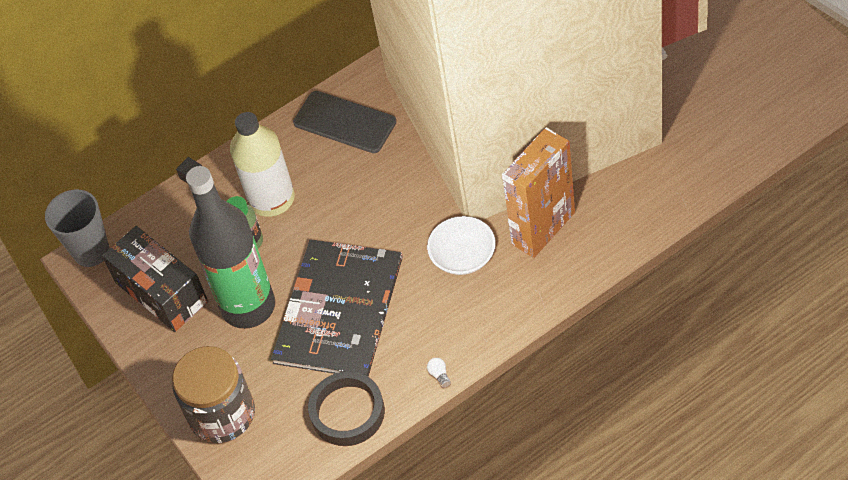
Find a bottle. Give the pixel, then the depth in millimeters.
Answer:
[261, 167], 2348 millimeters

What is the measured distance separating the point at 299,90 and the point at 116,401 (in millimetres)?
690

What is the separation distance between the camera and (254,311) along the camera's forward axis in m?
2.32

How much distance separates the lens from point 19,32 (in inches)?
100.74

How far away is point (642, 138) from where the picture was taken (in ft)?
7.89

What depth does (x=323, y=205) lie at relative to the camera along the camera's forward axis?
2443 mm

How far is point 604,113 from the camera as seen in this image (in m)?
2.32

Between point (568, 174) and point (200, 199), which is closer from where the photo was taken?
point (200, 199)

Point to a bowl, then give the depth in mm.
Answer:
(461, 245), 2375 mm

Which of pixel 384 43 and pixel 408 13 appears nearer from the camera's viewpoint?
pixel 408 13

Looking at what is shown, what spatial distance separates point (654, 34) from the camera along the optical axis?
2233mm

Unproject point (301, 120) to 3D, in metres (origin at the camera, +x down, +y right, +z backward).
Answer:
(-0.172, -0.177, -2.520)

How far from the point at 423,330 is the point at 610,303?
0.98 m

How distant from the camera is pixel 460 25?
6.773 ft

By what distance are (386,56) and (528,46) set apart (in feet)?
1.25

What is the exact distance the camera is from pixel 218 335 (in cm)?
234.6

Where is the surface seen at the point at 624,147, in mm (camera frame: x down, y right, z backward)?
(-127, 276, -2404)

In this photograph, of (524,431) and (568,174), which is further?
(524,431)

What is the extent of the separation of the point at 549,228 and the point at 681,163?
219 mm
